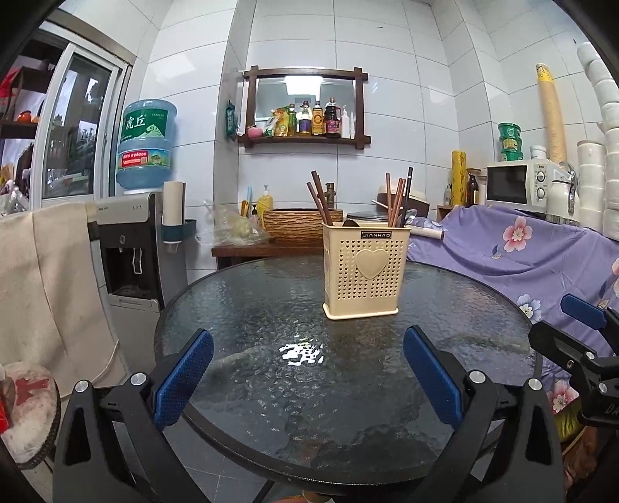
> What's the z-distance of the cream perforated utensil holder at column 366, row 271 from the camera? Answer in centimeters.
37.7 centimeters.
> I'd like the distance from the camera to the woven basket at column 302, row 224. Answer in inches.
39.1 inches.
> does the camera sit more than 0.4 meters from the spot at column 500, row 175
Yes.
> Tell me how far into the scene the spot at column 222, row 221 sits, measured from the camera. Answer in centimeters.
100.7 centimeters.
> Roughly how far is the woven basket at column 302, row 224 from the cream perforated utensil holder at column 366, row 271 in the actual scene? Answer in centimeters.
65.0 centimeters.
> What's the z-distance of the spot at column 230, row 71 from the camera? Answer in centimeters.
92.1 centimeters.
